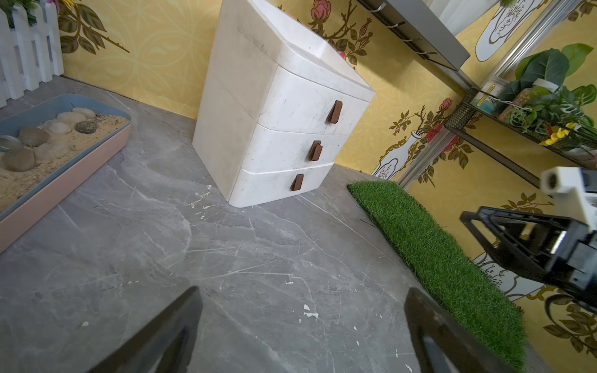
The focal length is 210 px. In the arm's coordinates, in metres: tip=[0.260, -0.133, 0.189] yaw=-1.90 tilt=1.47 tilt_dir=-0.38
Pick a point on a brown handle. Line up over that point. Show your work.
Brown handle: pixel (334, 114)
Where the gripper would land: below the picture
Error right in the picture ≈ 0.059 m
Error up in the picture ≈ 0.310 m
Picture right, in the arm's axes = (cos(yaw), sin(yaw)) = (cos(-1.90), sin(-1.90)) = (-0.323, -0.946)
Picture up, in the arm's axes = (-sin(yaw), cos(yaw)) = (0.946, -0.323)
Move = error right × picture right + error up × picture up = 0.059 × (-0.323, -0.946) + 0.310 × (0.946, -0.323) = (0.274, -0.156) m
Target = tip + move = (0.260, -0.133) + (0.274, -0.156) = (0.534, -0.289) m
Length of the move = √(0.274² + (-0.156)²) = 0.315 m
Lined up to begin with (within 0.02 m)? 0.315 ≥ 0.02, so no
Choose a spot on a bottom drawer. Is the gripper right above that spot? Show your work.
Bottom drawer: pixel (266, 187)
Where the gripper would land: below the picture
Error right in the picture ≈ 0.002 m
Error up in the picture ≈ 0.263 m
Picture right, in the arm's axes = (cos(yaw), sin(yaw)) = (cos(-1.90), sin(-1.90)) = (-0.323, -0.946)
Picture up, in the arm's axes = (-sin(yaw), cos(yaw)) = (0.946, -0.323)
Move = error right × picture right + error up × picture up = 0.002 × (-0.323, -0.946) + 0.263 × (0.946, -0.323) = (0.248, -0.087) m
Target = tip + move = (0.260, -0.133) + (0.248, -0.087) = (0.508, -0.220) m
Length of the move = √(0.248² + (-0.087)²) = 0.263 m
Lined up (within 0.02 m)? 0.263 ≥ 0.02, so no
